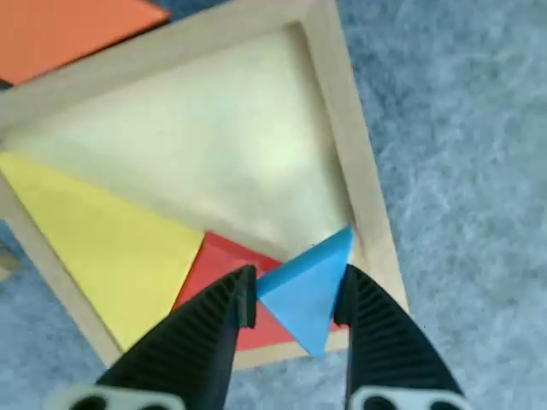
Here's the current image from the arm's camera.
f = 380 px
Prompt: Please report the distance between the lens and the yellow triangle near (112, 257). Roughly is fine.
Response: 130 mm

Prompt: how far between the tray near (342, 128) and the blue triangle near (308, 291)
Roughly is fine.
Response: 48 mm

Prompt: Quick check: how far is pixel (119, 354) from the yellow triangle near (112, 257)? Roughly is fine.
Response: 44 mm

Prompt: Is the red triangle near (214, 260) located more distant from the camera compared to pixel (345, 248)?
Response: Yes

